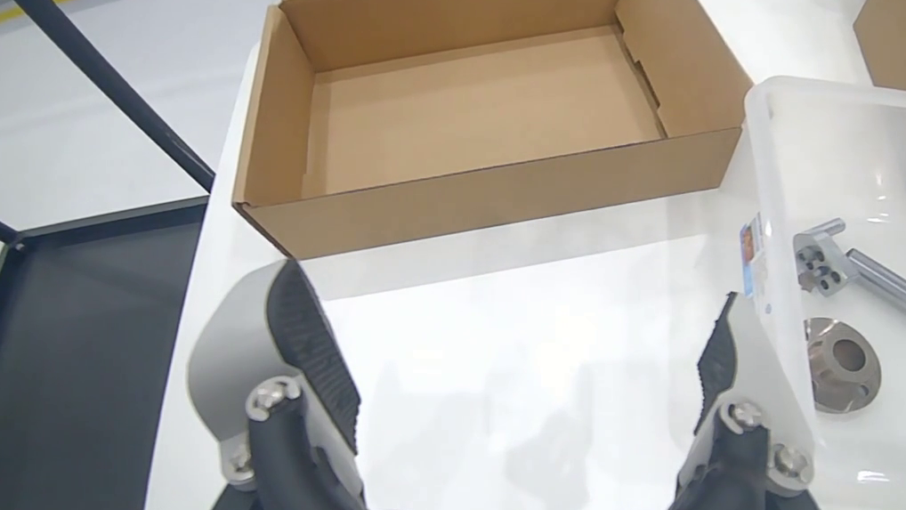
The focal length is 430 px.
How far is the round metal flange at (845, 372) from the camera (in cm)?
24.6
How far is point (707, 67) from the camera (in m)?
0.29
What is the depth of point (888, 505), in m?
0.21
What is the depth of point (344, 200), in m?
0.25
